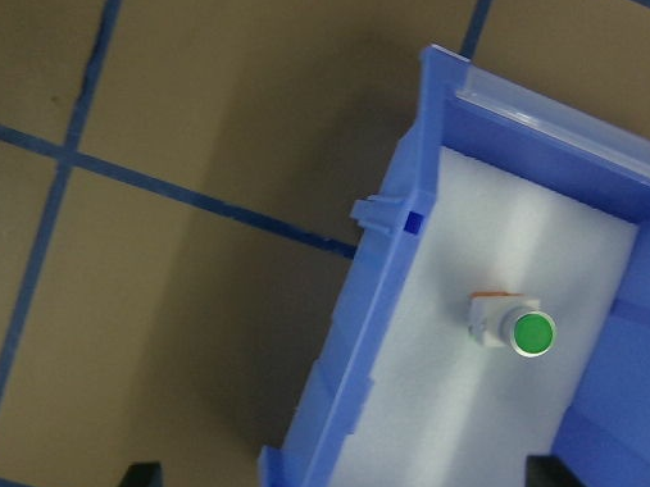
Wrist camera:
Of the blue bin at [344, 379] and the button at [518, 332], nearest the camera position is the blue bin.
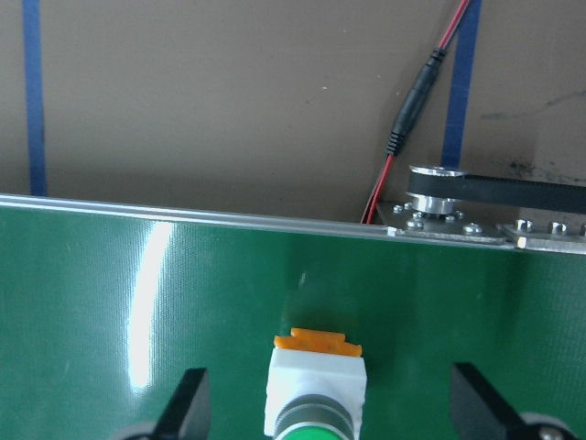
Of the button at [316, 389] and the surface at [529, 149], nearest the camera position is the button at [316, 389].
